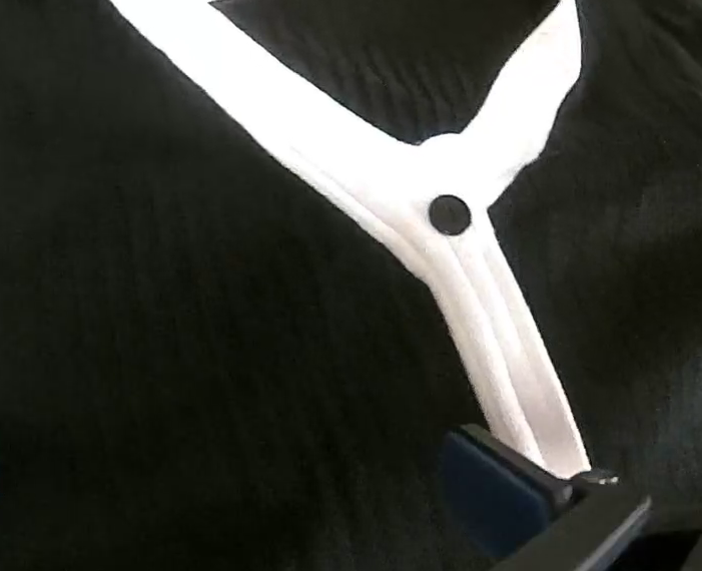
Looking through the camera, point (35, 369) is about 15cm away.
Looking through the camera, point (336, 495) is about 16cm away.
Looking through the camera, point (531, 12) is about 27cm away.
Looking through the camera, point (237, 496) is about 16cm away.
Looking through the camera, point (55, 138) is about 17cm away.
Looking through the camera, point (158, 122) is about 18cm away.
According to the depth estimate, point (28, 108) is 17cm from the camera.
